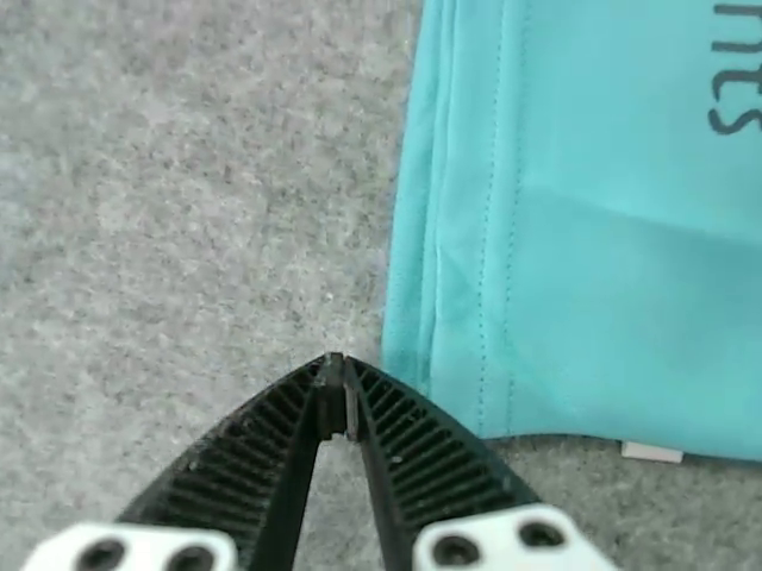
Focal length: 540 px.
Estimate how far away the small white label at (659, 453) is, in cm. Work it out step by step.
Real size ≈ 1.4 cm
Edge pixels: (622, 449), (682, 456)
Size in pixels = √((682 − 622)² + (456 − 449)²) = 60 px
Depth = focal length × real size / size in pixels = 540 × 1.4 / 60 = 12.6 cm
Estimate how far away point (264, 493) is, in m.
0.086
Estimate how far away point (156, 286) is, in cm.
14.0
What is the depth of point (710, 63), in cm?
12.6
